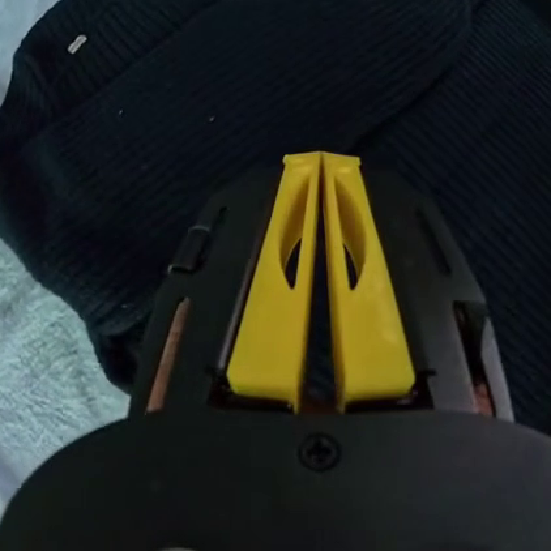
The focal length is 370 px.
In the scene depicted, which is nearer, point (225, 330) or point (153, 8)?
point (225, 330)

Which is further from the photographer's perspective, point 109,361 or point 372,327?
point 109,361

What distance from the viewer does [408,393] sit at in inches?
2.67

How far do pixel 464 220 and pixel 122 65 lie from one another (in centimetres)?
28.6

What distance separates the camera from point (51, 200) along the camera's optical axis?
0.231 metres

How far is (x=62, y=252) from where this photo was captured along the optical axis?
22.7cm

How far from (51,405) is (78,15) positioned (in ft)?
1.050

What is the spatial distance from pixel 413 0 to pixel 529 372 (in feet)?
1.030

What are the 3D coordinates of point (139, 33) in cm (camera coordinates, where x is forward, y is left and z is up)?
(24.8, 12.0, 18.9)

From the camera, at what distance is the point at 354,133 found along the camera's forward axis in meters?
0.229

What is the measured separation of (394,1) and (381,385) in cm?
30.5

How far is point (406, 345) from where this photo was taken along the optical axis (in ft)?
0.236

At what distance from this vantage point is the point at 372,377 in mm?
69

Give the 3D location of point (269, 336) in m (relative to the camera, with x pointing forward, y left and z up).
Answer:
(0.076, 0.001, -0.012)

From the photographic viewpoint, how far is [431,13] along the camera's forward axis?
0.769 feet

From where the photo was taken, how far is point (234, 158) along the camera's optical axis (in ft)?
0.750

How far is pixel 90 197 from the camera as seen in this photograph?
0.230 meters

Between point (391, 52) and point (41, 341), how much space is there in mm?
339

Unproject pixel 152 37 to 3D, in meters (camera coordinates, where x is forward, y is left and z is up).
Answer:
(0.246, 0.106, 0.183)

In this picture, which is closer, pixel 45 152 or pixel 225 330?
pixel 225 330

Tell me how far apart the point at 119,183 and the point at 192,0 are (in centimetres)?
17.2
